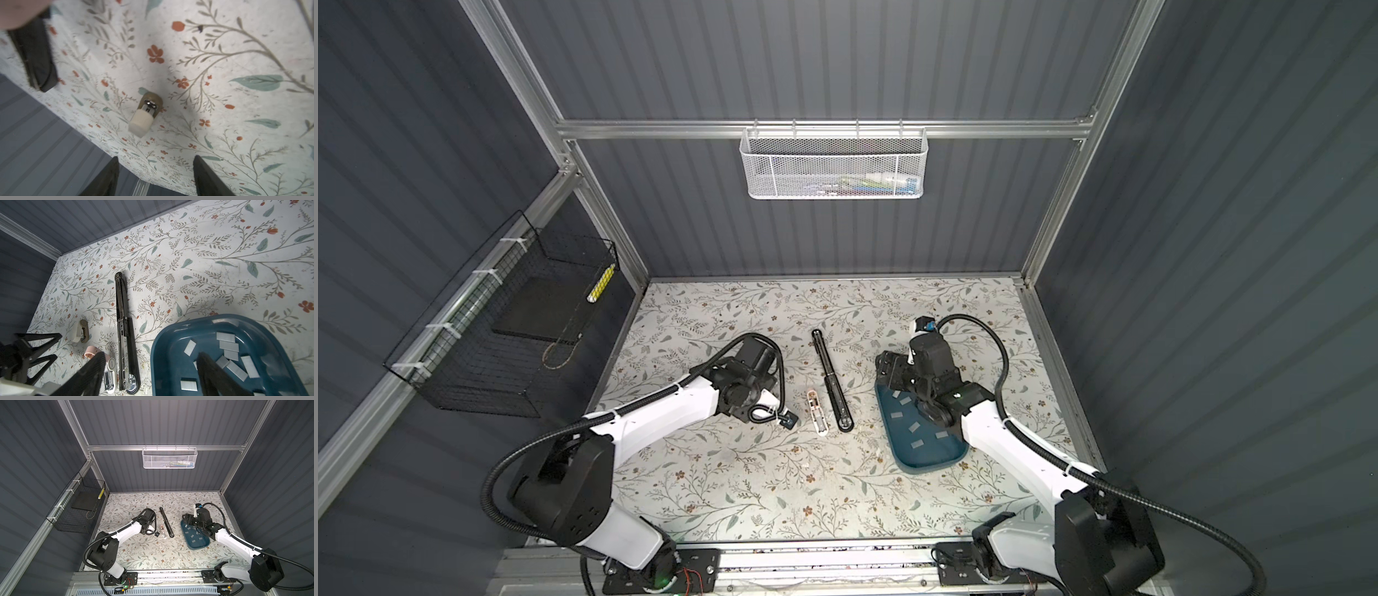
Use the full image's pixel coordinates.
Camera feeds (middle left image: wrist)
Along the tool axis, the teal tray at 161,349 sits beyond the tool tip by 76 mm.
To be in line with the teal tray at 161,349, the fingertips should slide 21 mm to the right.
